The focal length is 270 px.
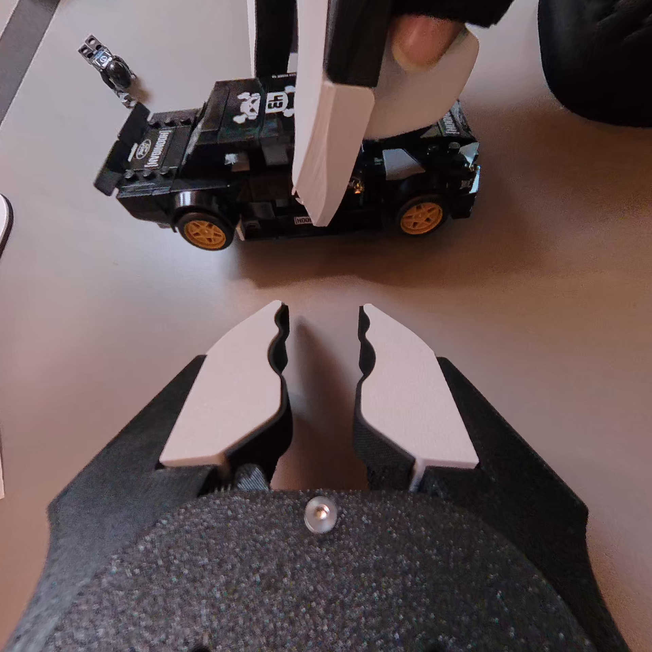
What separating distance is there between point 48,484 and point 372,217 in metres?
0.237

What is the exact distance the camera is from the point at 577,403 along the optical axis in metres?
0.127

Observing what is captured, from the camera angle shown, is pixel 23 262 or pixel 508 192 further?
pixel 23 262

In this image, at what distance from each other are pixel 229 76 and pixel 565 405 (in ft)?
0.938

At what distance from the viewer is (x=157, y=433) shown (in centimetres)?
6.6

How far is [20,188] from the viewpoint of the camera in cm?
20.5

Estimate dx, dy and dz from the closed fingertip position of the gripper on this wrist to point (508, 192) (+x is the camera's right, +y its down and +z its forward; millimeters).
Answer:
(101, -64, 6)

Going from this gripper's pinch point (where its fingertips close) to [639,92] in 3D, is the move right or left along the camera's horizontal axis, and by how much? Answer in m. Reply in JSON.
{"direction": "right", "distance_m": 0.153}

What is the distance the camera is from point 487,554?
0.045 metres

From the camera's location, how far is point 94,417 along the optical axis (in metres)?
0.164

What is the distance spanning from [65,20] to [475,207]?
0.367 meters

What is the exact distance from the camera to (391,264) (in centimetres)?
15.3

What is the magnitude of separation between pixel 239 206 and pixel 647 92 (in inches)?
7.98

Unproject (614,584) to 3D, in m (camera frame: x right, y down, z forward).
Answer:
(0.119, 0.107, 0.113)

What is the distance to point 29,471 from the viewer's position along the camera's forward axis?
0.536ft

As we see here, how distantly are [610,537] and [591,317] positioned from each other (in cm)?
9.6

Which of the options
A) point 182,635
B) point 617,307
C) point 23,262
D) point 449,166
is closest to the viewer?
point 182,635

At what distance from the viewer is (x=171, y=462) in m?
0.061

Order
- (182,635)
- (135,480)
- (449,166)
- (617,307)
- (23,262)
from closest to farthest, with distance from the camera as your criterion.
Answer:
1. (182,635)
2. (135,480)
3. (449,166)
4. (617,307)
5. (23,262)

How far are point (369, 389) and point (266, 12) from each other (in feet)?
0.492

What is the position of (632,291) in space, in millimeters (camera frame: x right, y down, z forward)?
(147, -17, 131)

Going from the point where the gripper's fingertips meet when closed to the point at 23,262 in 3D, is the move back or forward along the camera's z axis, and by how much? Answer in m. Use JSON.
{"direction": "forward", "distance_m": 0.049}

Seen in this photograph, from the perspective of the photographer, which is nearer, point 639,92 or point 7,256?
point 639,92

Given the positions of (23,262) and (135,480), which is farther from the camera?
(23,262)

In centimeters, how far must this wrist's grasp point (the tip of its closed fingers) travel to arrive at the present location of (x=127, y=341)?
12.5

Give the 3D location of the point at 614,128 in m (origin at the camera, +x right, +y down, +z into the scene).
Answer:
(0.154, -0.105, 0.146)

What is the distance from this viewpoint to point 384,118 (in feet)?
0.298
